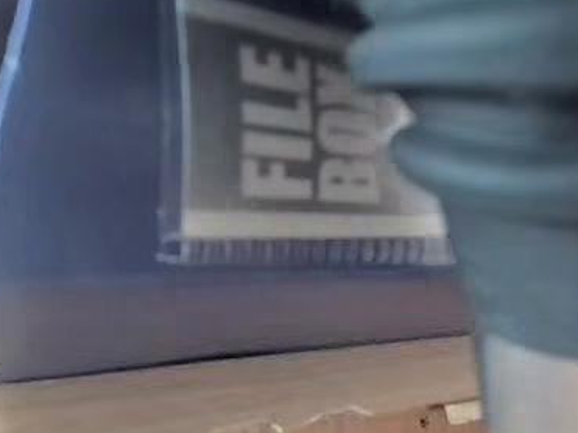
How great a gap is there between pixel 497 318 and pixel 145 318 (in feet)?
0.18

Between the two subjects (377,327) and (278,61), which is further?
(377,327)

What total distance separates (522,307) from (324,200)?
0.110 ft

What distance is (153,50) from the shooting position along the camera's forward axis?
7.1 cm

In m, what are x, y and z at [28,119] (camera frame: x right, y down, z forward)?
(-0.034, -0.013, 0.063)

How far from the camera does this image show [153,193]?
7.2 centimetres

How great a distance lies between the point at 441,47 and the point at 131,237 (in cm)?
4.6

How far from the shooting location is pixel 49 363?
3.46 inches

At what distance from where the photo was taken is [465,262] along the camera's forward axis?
73 mm

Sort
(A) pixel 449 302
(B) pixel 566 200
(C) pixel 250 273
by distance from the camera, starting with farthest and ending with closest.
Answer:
(A) pixel 449 302 → (C) pixel 250 273 → (B) pixel 566 200

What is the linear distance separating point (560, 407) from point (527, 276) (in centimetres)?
2.0

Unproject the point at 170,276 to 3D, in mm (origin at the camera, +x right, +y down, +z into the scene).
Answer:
(-18, 9, 74)

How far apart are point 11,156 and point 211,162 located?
2.8 cm

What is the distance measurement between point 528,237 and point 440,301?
0.05 m

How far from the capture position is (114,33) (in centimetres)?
6.8

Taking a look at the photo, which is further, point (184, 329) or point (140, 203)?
point (184, 329)

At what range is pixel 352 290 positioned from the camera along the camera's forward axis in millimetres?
97

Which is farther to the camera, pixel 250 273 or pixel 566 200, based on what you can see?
pixel 250 273

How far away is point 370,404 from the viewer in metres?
0.11

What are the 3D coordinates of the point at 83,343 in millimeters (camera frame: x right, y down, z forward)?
(-38, 23, 85)

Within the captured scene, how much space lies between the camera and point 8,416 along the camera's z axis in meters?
0.09

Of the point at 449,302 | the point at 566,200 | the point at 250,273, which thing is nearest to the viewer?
the point at 566,200

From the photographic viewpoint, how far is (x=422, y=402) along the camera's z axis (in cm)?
10.0
